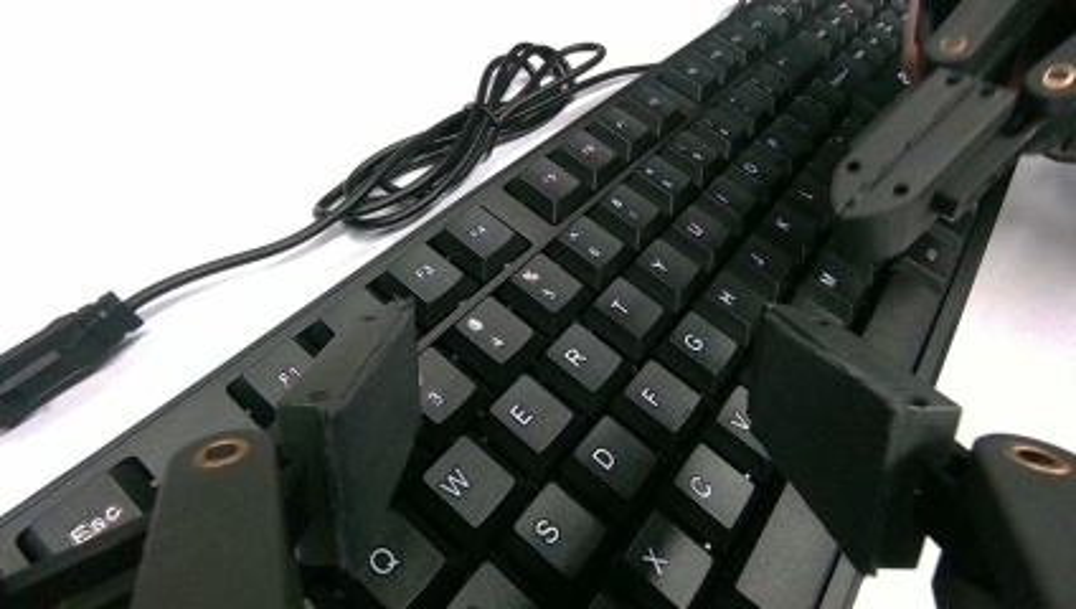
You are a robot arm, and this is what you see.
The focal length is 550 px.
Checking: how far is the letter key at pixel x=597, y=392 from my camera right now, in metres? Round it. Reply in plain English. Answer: In camera coordinates, the letter key at pixel x=597, y=392 has a depth of 0.12 metres.
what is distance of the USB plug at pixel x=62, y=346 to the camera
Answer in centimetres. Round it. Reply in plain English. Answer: From the lens, the USB plug at pixel x=62, y=346 is about 12 centimetres away.
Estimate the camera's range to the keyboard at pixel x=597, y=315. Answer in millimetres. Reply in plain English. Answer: The camera sees the keyboard at pixel x=597, y=315 at a depth of 134 millimetres.
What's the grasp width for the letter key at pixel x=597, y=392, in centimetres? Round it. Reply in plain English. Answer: The letter key at pixel x=597, y=392 has a width of 2 centimetres.
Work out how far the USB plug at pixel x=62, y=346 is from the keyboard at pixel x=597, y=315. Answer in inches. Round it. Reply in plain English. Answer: Measured in 3D, the distance from the USB plug at pixel x=62, y=346 to the keyboard at pixel x=597, y=315 is 5 inches.
